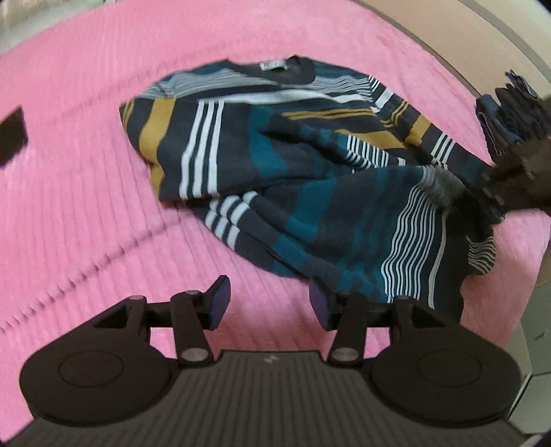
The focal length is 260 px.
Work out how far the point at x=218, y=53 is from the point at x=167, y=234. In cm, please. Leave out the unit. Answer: 39.4
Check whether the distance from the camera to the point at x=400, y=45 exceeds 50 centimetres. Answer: yes
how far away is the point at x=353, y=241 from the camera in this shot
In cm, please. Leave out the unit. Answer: 25.8
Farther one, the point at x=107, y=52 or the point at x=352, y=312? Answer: point at x=107, y=52
